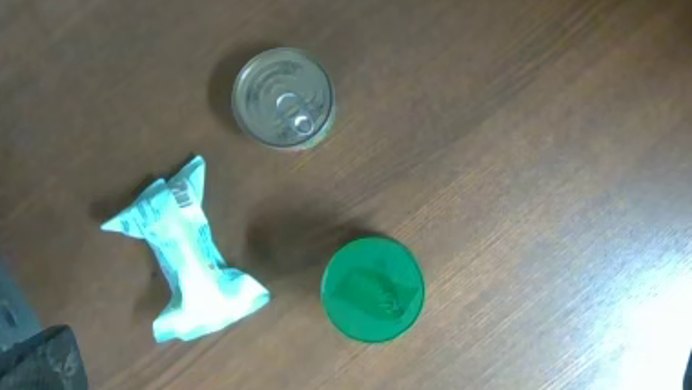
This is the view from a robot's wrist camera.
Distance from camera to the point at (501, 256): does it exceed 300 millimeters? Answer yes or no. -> yes
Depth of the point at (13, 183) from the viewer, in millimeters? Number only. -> 480
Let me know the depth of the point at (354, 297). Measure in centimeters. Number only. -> 37.7
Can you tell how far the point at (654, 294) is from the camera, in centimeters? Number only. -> 44.6
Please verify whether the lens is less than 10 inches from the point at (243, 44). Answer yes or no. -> no
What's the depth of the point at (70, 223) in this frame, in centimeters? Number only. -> 47.5
